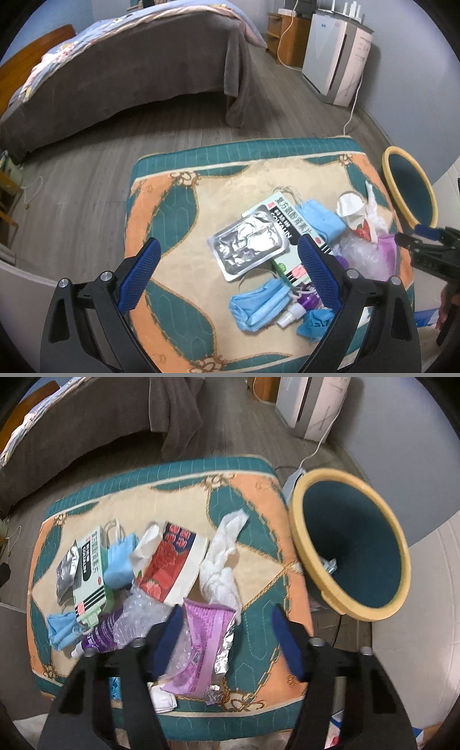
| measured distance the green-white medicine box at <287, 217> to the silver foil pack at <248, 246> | 0.070 m |
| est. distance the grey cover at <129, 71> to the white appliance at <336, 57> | 0.999 m |
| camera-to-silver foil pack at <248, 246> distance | 0.215 m |
